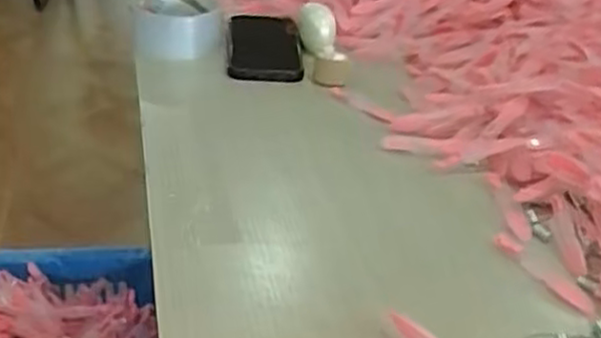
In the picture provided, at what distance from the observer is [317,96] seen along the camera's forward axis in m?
0.681

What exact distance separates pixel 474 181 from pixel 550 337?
0.554 ft

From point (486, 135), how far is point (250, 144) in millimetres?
194

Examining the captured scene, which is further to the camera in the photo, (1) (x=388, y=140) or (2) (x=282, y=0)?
(2) (x=282, y=0)

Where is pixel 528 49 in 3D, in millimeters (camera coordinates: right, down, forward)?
(212, -112, 689)

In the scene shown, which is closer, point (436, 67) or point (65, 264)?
point (436, 67)

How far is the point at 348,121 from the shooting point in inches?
25.17

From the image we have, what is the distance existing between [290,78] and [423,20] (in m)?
0.204

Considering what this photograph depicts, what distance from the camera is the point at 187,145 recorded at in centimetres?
57.7

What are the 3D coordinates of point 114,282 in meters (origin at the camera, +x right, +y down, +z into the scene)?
(-0.243, 0.148, 0.966)

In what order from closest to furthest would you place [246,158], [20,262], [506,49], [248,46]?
[246,158] → [506,49] → [248,46] → [20,262]

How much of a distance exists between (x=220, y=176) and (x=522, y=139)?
0.242 meters

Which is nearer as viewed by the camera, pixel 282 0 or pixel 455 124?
pixel 455 124

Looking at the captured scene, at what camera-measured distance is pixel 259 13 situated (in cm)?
83.3

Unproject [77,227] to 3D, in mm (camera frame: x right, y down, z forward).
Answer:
(-518, 136, 1706)

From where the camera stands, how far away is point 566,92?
0.613 meters

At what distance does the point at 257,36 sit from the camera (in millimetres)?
801

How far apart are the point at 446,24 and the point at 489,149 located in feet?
0.842

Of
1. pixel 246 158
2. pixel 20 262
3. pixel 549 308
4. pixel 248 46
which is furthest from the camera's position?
pixel 20 262

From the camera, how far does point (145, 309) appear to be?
0.937 m

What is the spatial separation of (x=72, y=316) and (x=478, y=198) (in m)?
0.544

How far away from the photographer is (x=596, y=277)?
0.471 meters

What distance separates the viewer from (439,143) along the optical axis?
0.605 meters
